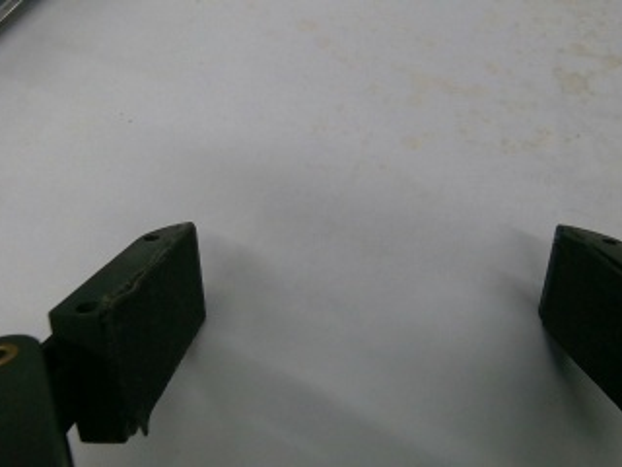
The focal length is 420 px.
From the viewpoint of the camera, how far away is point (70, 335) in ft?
0.204

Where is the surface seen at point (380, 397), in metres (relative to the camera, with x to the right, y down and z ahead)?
(0.016, 0.037, 0.094)

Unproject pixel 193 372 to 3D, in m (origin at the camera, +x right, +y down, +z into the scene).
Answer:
(-0.027, 0.032, 0.099)

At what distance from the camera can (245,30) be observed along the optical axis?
14.9 cm

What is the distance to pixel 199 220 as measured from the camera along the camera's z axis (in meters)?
0.116

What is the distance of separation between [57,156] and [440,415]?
12.6 centimetres

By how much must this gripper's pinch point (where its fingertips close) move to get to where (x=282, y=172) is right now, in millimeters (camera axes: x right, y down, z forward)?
(-23, -24, 10)

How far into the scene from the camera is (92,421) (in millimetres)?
66

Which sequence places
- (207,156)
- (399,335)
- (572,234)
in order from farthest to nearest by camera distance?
(207,156), (399,335), (572,234)

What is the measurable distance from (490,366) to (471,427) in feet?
0.047

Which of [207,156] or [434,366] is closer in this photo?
[434,366]

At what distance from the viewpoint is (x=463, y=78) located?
135 mm

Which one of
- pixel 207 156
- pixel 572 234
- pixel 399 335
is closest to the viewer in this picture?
pixel 572 234

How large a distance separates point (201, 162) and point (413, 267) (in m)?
0.067

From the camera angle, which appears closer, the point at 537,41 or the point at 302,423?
the point at 302,423

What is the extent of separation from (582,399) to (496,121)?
8.0cm

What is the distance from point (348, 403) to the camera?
9.3cm

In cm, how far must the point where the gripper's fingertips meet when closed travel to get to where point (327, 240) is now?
1.2

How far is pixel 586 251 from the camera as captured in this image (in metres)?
0.073

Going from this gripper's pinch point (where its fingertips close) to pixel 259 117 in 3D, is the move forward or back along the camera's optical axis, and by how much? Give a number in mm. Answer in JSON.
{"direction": "forward", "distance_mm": 20}

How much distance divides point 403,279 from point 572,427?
4.9 cm

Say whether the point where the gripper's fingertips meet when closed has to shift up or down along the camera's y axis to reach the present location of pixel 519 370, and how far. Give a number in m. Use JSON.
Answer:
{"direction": "down", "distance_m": 0.025}

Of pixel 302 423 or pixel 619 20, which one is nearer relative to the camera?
pixel 302 423

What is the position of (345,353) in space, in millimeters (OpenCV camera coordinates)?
(8, 28, 98)

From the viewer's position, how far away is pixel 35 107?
138 millimetres

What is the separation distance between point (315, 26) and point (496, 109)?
0.227 ft

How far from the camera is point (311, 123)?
129mm
